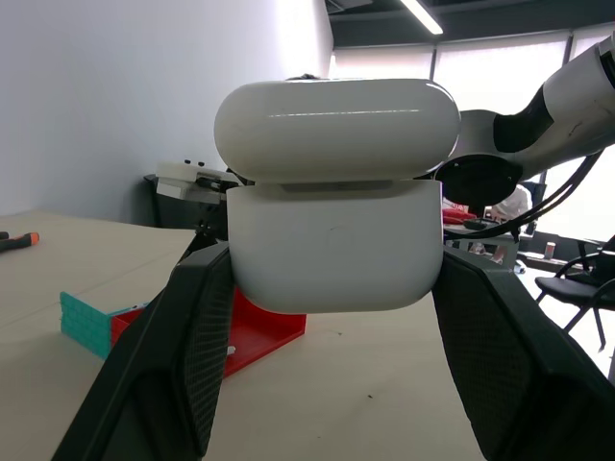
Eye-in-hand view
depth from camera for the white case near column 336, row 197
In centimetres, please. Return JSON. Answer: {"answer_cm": 8.6}
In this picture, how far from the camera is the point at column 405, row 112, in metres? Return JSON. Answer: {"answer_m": 0.073}
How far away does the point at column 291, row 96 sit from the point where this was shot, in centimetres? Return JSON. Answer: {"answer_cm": 7.4}
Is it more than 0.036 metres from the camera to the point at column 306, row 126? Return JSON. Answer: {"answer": true}
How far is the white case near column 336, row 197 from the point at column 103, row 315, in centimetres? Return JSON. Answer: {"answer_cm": 28.7}
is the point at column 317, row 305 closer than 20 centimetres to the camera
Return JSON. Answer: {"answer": true}
